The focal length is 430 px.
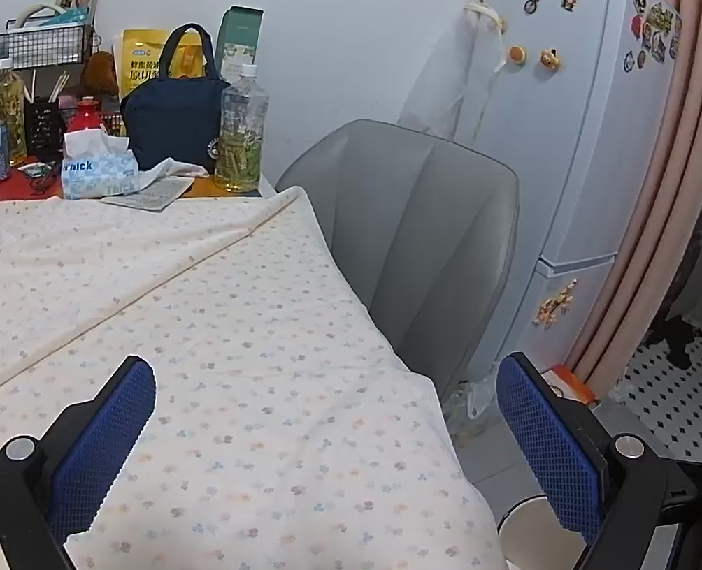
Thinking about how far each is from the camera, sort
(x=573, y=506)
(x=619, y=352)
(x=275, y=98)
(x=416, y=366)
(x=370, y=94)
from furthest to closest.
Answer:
(x=619, y=352)
(x=370, y=94)
(x=275, y=98)
(x=416, y=366)
(x=573, y=506)

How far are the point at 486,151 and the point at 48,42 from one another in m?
1.253

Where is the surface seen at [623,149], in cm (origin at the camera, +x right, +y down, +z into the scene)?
(79.0, -36.1, 100.8)

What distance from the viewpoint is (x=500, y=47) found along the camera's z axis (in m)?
1.088

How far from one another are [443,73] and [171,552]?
1.375 m

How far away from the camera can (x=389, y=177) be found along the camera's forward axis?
0.793 meters

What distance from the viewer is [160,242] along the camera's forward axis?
532mm

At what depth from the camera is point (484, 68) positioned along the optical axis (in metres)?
1.158

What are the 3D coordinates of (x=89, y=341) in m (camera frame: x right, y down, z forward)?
(-0.256, 0.063, 0.366)

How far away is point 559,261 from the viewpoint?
1116mm

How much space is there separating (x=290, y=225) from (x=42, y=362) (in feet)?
1.450

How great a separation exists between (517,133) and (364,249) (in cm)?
67.5

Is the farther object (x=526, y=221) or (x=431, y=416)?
(x=526, y=221)

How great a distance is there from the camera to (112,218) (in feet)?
1.868

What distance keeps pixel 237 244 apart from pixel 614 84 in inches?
38.52

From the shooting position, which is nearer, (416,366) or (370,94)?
(416,366)

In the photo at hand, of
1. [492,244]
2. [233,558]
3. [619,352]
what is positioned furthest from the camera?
[619,352]

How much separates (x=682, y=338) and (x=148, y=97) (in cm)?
284.4

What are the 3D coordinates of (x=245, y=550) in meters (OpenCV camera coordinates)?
(-0.067, 0.182, 0.244)

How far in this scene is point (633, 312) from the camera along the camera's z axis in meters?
1.273

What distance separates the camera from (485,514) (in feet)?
1.018

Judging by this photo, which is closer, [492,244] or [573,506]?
[573,506]

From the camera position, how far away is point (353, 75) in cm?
115.3
